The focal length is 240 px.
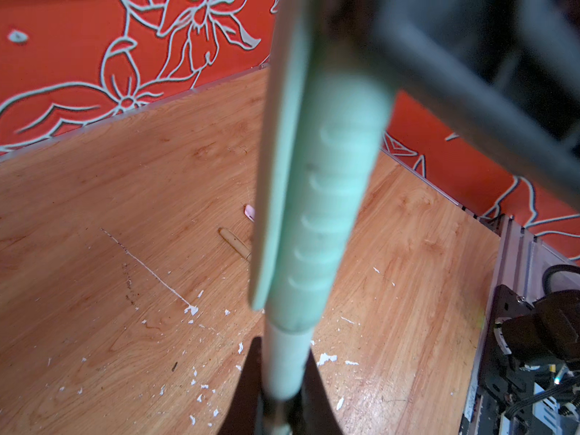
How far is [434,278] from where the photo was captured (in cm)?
45.6

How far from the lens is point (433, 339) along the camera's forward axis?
39.4cm

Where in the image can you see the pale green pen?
(285, 361)

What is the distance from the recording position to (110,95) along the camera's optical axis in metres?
0.440

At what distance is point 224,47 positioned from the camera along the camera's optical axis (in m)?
0.579

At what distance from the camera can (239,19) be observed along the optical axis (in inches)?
22.20

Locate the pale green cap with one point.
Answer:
(323, 210)

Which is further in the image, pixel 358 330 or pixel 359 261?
pixel 359 261

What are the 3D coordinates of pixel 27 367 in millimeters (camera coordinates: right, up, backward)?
(-277, -147, -244)

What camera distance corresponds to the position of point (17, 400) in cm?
23.1

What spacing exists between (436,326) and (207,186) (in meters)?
0.434

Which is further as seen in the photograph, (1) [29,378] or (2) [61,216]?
(2) [61,216]

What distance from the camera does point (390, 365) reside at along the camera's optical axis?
355 mm

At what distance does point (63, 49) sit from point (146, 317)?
40.2 cm

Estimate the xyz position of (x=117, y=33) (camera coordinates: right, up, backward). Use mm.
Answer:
(-296, 295, -390)

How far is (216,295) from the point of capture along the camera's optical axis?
1.100 feet

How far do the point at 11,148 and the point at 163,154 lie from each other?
23.4 cm

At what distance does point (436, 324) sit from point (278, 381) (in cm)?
42.9

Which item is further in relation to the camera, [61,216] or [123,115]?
[123,115]
